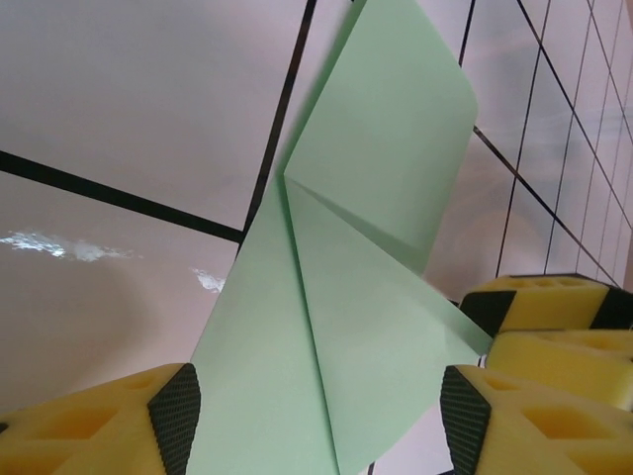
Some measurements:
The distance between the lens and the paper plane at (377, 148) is 165 millimeters.
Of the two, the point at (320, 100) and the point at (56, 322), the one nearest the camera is the point at (56, 322).
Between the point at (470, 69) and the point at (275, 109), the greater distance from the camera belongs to the point at (470, 69).
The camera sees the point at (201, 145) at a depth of 111 millimeters.
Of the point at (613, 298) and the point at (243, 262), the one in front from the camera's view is the point at (243, 262).
